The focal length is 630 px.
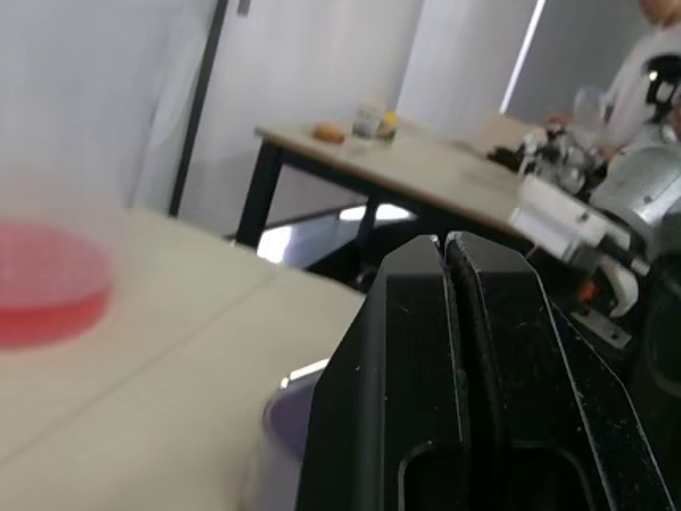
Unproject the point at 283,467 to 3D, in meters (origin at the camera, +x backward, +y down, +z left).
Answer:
(-0.310, 0.101, 0.027)

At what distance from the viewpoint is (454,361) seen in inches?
2.51

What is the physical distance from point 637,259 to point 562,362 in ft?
0.98

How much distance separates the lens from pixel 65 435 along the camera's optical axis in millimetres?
394

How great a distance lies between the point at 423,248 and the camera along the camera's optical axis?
0.275 ft

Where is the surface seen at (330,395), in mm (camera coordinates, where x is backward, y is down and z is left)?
(-65, 14, 1)

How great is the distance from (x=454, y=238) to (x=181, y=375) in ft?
1.42

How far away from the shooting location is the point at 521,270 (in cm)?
7.5

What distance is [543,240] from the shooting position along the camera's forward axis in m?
0.33

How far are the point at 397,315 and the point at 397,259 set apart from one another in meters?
0.01

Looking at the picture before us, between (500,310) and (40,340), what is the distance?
467 mm

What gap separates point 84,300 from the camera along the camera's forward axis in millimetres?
495

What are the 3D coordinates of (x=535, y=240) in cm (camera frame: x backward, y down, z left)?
(-33.6, -0.8, -10.7)

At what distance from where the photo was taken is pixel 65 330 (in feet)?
1.59

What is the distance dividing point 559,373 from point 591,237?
11.03 inches

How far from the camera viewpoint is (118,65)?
16.70 inches

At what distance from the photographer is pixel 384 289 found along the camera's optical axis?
0.07 m
